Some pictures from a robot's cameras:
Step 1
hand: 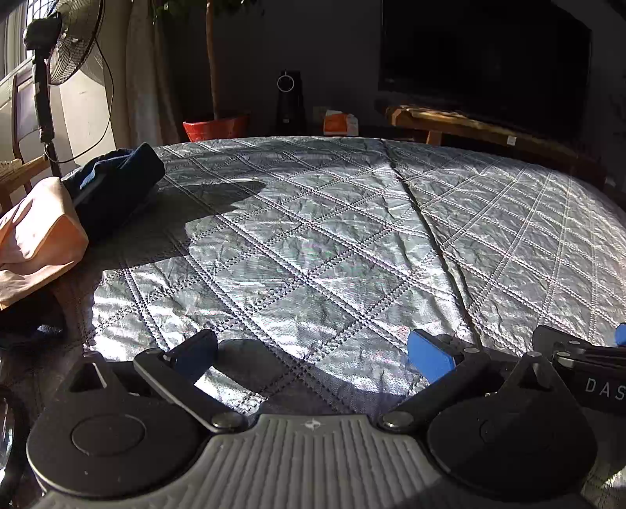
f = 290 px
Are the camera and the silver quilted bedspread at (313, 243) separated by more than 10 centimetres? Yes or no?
yes
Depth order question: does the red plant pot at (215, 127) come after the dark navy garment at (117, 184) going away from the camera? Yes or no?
yes
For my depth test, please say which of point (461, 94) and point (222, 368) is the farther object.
point (461, 94)
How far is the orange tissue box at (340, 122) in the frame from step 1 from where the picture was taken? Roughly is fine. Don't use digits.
ninety-six centimetres
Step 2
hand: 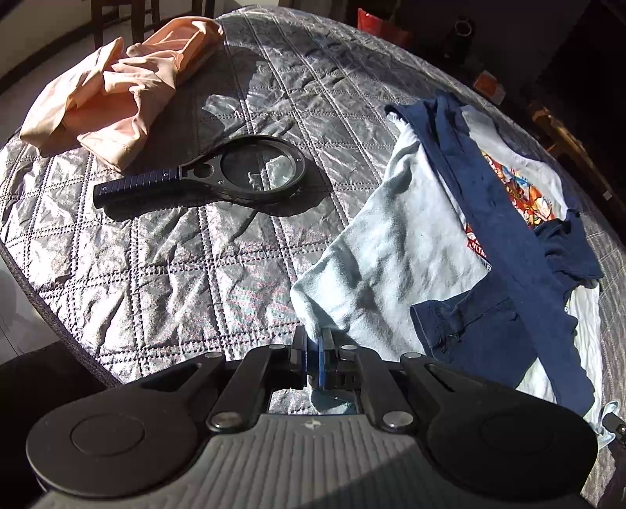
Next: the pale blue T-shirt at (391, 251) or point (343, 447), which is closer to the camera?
point (343, 447)
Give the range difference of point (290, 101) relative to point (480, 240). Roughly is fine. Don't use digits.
four centimetres
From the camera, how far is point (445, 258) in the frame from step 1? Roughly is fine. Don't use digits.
twenty-one centimetres
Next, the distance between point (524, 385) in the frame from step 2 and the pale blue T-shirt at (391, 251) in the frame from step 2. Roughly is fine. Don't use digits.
seventeen centimetres
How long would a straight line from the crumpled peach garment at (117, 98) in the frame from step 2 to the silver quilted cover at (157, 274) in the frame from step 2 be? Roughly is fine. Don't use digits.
twenty centimetres
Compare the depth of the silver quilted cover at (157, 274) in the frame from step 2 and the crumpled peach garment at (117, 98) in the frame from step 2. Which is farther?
the crumpled peach garment
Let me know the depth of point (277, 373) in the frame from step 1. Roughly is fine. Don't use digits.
fourteen centimetres
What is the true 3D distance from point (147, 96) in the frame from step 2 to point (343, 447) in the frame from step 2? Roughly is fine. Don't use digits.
twenty-four centimetres
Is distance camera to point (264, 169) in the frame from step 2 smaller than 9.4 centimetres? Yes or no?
no
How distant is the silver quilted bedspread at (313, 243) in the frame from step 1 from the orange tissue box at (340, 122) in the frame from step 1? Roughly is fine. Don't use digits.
ninety centimetres
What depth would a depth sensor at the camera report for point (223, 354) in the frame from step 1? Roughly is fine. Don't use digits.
fifteen centimetres
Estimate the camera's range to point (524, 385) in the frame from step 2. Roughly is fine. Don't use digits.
eighteen centimetres
